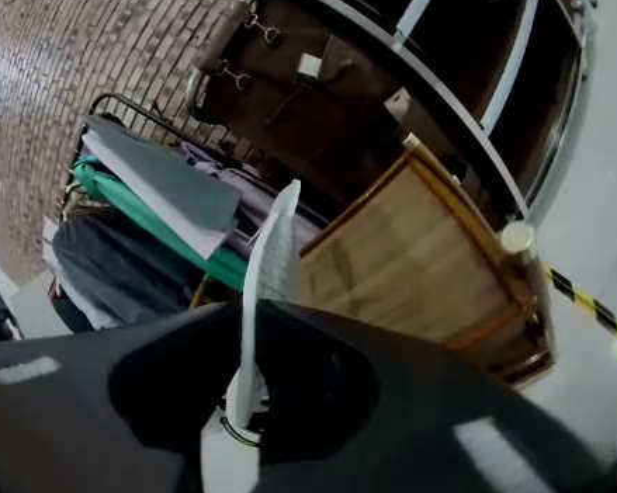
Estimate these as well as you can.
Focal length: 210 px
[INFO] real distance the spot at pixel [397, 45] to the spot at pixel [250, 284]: 457 mm
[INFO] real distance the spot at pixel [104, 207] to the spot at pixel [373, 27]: 1087 mm
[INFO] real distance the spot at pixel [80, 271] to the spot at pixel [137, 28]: 1046 mm
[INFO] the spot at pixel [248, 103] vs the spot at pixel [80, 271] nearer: the spot at pixel [248, 103]
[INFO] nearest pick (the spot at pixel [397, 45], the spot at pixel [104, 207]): the spot at pixel [397, 45]
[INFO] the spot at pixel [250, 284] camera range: 113 mm
